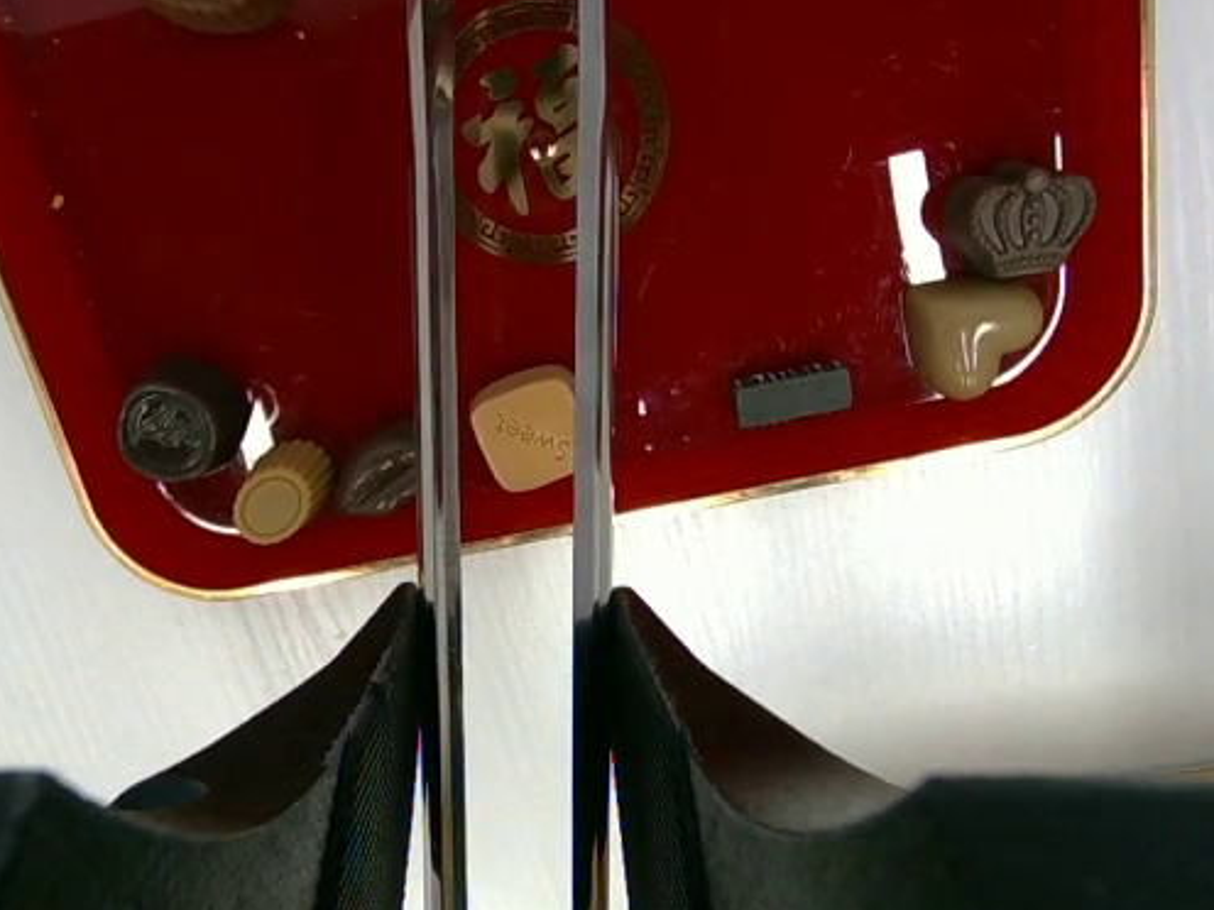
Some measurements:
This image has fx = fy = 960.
Query: If the picture were rotated 90 degrees to the right, would the tan square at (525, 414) sit above or below the cream heart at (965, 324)?
Result: Above
Query: In Hebrew reading order, which of the cream heart or the tan square would be read first?
Result: The cream heart
